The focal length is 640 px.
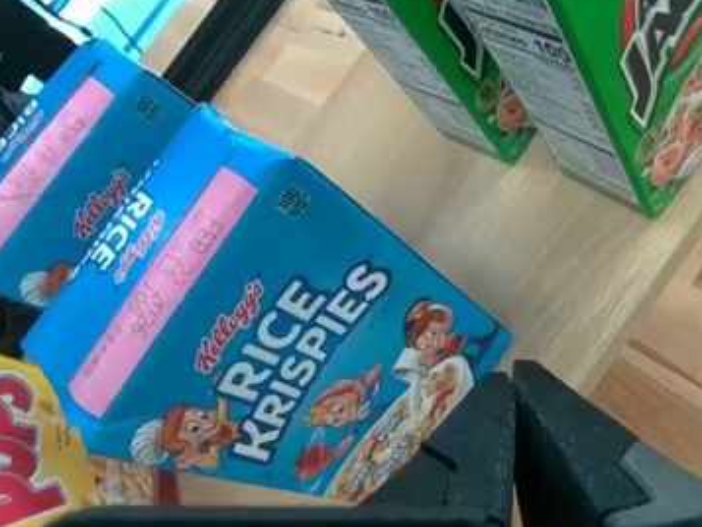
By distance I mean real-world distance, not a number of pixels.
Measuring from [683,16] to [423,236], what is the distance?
5.13 inches

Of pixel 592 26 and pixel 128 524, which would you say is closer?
pixel 128 524

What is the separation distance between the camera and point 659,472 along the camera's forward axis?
0.06m

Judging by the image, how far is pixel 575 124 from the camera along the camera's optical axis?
0.591 feet

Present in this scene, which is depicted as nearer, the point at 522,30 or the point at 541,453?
the point at 541,453

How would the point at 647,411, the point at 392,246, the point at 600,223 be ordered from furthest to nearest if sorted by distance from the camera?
1. the point at 647,411
2. the point at 600,223
3. the point at 392,246

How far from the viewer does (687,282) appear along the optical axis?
33.0 cm

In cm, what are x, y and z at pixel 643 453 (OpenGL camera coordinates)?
(3.2, -2.1, -6.6)

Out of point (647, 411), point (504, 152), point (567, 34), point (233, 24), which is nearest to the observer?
point (567, 34)

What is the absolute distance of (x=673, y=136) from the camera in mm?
183

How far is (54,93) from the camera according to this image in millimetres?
188

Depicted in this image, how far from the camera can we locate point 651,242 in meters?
0.20

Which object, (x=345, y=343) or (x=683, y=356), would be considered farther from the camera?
(x=683, y=356)

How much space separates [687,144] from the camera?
0.19 metres

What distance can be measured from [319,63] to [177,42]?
0.24 meters

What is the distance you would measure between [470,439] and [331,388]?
0.10 m

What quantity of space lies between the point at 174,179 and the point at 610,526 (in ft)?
0.38

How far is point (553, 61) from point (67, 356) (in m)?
0.13

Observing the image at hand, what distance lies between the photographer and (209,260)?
13.0 centimetres

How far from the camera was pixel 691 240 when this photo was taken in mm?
200

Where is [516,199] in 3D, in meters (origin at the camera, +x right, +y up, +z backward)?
(0.064, 0.025, -0.241)

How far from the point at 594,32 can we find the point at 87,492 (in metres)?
0.23

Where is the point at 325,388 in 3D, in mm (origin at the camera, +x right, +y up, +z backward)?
(-6, -32, -165)
